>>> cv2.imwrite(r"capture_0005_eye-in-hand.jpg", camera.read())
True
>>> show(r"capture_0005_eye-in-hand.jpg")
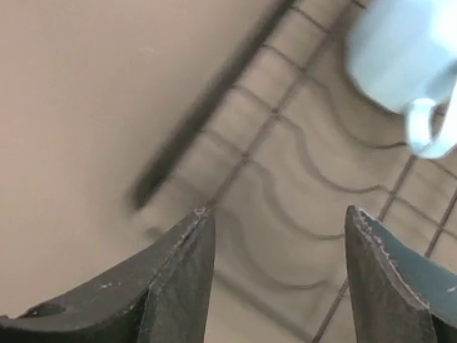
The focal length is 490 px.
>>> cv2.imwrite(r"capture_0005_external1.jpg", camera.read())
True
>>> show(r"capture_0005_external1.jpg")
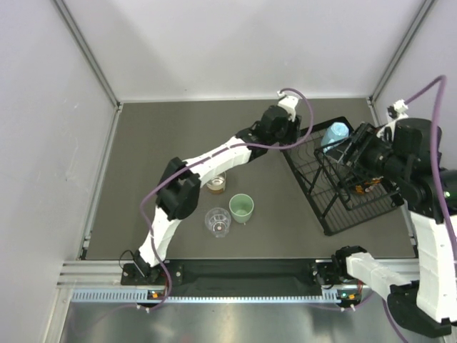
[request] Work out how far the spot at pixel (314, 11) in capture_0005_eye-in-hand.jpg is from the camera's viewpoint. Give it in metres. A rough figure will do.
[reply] I'd estimate 0.33 meters.
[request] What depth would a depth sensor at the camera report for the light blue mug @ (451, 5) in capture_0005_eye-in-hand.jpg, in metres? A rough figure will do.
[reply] The camera is 0.22 meters from the light blue mug @ (451, 5) in capture_0005_eye-in-hand.jpg.
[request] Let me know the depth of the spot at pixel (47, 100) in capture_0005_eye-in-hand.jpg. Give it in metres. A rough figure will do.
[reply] Depth: 0.32 meters.
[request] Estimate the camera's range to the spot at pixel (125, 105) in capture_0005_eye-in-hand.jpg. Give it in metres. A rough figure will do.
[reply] About 0.32 meters from the camera.
